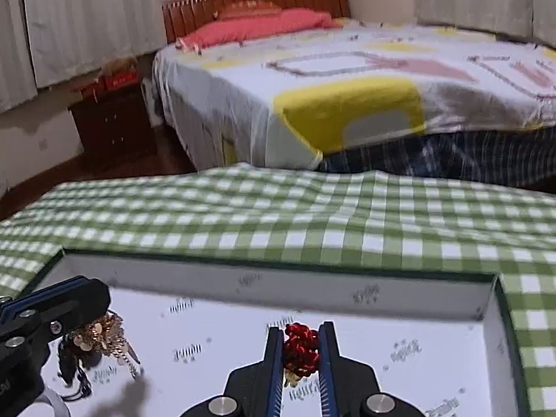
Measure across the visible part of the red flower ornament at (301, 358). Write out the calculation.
Real size ≈ 1.9 cm
Edge pixels: (301, 323), (301, 379)
Apparent size = 379 - 323 = 56 px
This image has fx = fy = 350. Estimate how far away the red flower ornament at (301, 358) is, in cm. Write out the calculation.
Distance from the camera = focal length * real size / apparent size = 350 * 1.9 / 56 = 11.9 cm
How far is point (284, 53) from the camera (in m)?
0.785
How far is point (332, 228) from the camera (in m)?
0.261
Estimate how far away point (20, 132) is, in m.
1.745
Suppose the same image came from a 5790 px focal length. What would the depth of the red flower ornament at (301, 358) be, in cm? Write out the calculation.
Distance from the camera = focal length * real size / apparent size = 5790 * 1.9 / 56 = 196.4 cm
